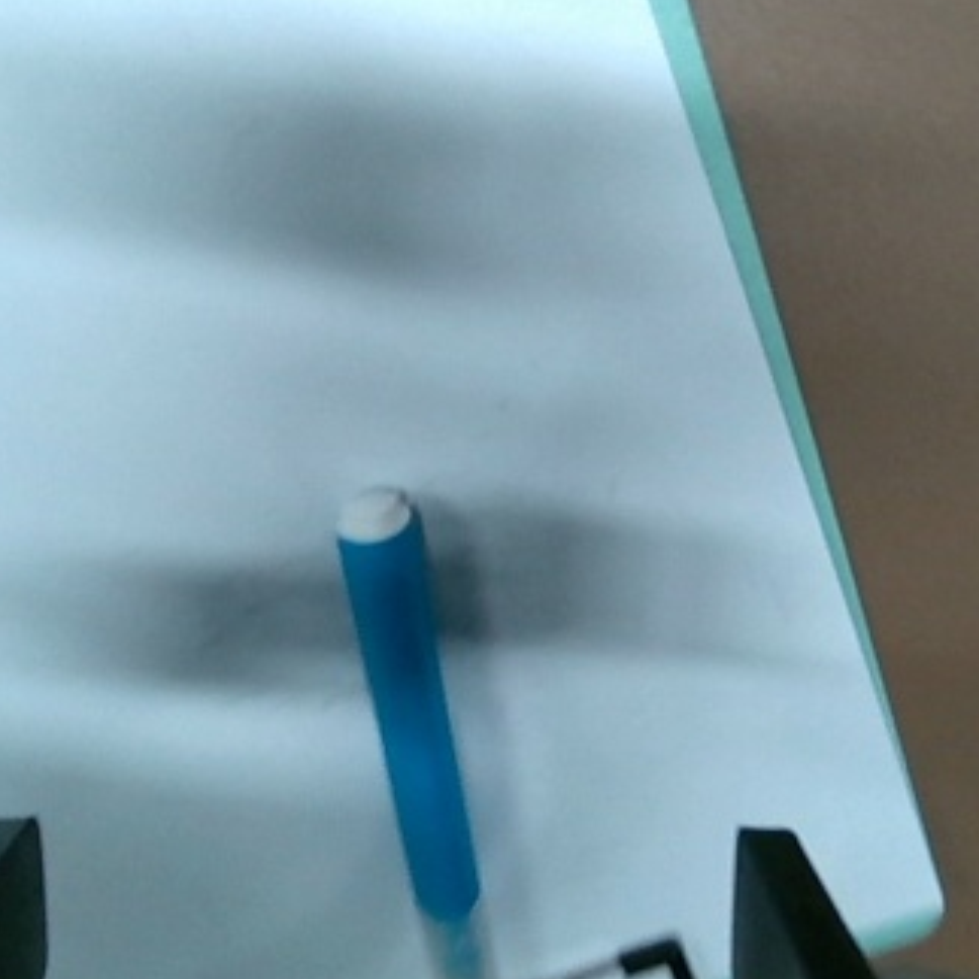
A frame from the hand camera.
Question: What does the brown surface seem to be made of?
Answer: Possibly wood or cardboard; it's too blurry to tell

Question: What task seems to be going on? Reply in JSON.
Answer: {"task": "possibly picking up or placing a blue pen-like object", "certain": false}

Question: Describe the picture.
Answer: A blue pen-like object with a white end and a clear lower part lies over a white, teal-edged sheet or board on a brown surface, with dark gripper parts at the bottom edge.

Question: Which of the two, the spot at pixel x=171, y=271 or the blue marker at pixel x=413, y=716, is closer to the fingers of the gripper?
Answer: the blue marker

